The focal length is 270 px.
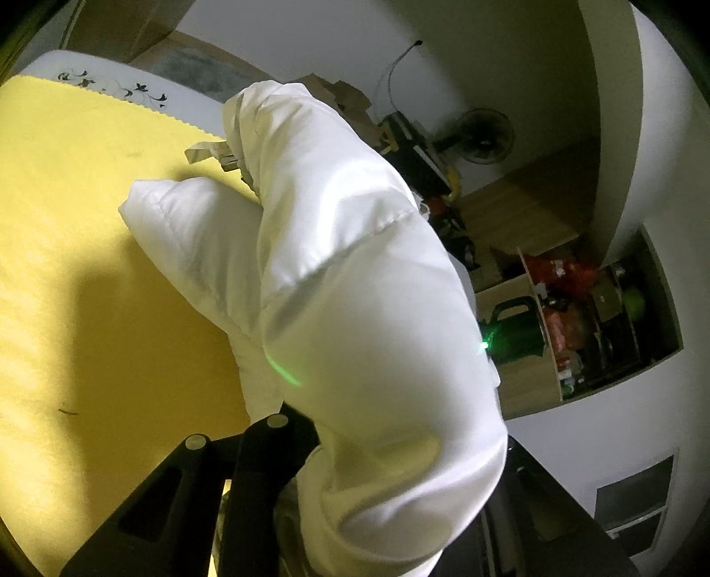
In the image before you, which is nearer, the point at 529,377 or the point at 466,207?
the point at 529,377

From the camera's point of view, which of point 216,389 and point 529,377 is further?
point 529,377

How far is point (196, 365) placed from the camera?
21.2cm

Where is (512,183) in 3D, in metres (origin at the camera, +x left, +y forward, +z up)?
(-1.579, 2.178, 1.111)

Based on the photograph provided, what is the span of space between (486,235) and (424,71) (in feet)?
5.25

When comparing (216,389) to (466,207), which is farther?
(466,207)

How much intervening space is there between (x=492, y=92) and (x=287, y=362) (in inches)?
82.81

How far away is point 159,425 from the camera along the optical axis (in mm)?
164

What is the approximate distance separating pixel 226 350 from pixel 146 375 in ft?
0.28

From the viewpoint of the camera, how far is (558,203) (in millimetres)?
1847

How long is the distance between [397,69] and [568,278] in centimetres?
191.2

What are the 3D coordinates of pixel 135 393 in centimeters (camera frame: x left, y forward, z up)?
(17.5, 15.9, -7.8)

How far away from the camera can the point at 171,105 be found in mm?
265

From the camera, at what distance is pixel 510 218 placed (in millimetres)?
2171

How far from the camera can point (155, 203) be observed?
0.13 meters

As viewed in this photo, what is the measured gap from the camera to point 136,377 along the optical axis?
0.539 ft

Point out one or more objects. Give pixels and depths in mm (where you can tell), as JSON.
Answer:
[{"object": "wooden shelf", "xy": [590, 320]}, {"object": "yellow cloth", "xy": [80, 275]}, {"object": "dark fan", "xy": [484, 138], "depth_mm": 1496}, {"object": "white puffer jacket", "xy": [337, 284]}]

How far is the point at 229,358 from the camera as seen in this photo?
0.24 m
